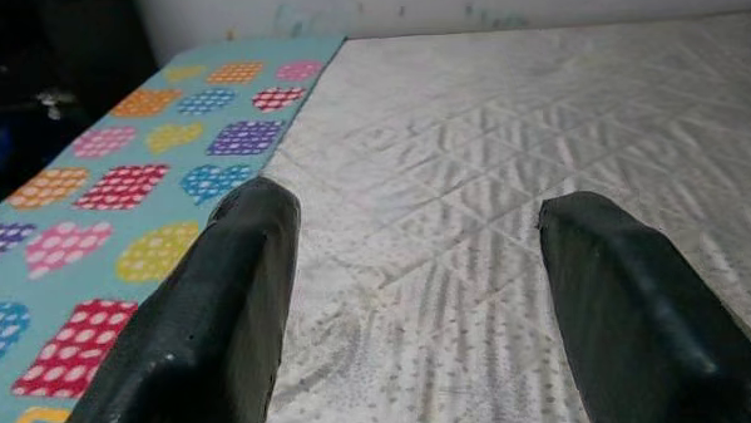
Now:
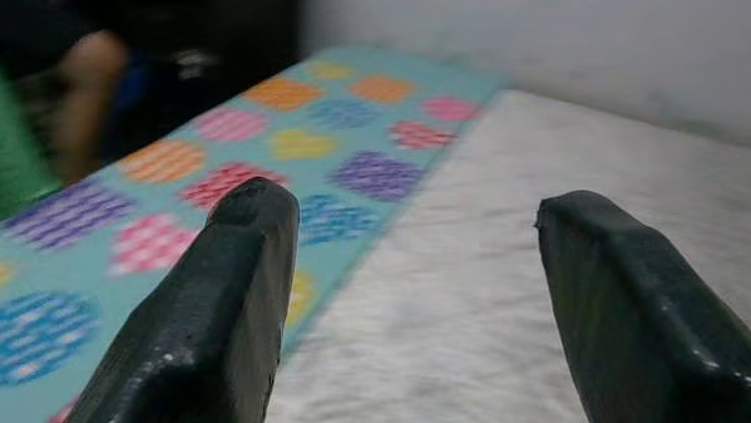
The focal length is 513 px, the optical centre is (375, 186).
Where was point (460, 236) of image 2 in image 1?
[327, 159]
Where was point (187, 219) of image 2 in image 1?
[88, 219]
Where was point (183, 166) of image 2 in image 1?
[70, 183]
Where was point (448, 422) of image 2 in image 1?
[337, 279]
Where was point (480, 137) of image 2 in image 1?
[332, 83]
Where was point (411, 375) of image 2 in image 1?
[304, 261]
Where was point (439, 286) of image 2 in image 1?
[315, 197]
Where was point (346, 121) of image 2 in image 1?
[211, 105]
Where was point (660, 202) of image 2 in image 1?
[483, 86]
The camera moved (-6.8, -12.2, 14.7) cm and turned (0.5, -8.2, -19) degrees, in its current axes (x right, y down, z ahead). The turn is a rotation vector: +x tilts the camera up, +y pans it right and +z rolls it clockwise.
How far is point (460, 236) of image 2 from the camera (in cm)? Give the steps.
In image 1: (327, 159)
Lens distortion: small
With the camera's turn undone = (327, 159) rotated by (-0.5, 8.2, 19) degrees = (410, 161)
Disparity in y = 161 - 236 = -75 px
Pixels from centre = 161 - 186 = -25 px
Depth = (focal length * move down - pixels from centre * move ahead) / disparity = (513 * (-12.2) - (-25) * 14.7) / (-75) = (-6258.6 - (-367.5)) / (-75) = -5891.1 / (-75) = 78.5 cm
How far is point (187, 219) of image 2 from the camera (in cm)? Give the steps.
In image 1: (88, 219)
Lens distortion: small
With the camera's turn undone = (88, 219) rotated by (-0.5, 8.2, 19) degrees = (180, 144)
Disparity in y = 144 - 219 = -75 px
Pixels from centre = 144 - 186 = -42 px
Depth = (focal length * move down - pixels from centre * move ahead) / disparity = (513 * (-12.2) - (-42) * 14.7) / (-75) = (-6258.6 - (-617.4)) / (-75) = -5641.2 / (-75) = 75.2 cm
